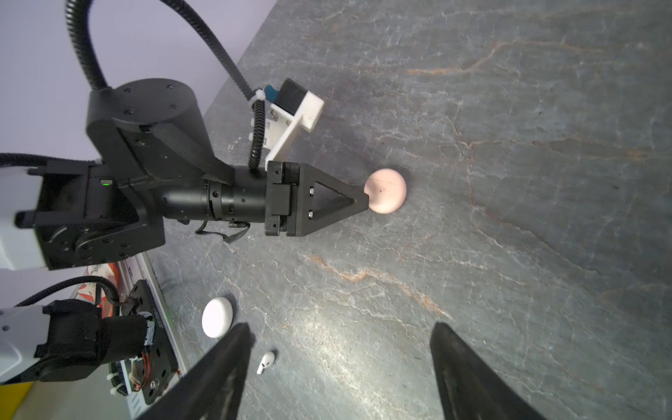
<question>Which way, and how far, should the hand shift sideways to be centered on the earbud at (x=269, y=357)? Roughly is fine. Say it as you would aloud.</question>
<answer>left nine centimetres</answer>
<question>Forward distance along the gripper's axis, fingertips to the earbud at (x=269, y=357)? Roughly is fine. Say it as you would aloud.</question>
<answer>twelve centimetres</answer>
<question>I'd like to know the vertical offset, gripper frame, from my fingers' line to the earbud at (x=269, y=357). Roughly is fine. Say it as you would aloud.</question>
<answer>down twenty centimetres</answer>
